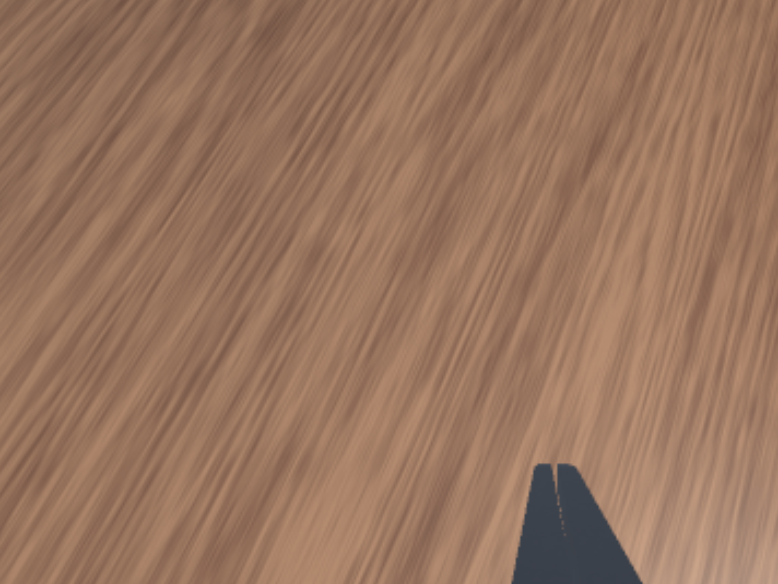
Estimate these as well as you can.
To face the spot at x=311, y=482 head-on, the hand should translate 4.8 cm to the left and 2.9 cm down.
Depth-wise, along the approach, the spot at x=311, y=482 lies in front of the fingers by 4.3 cm.
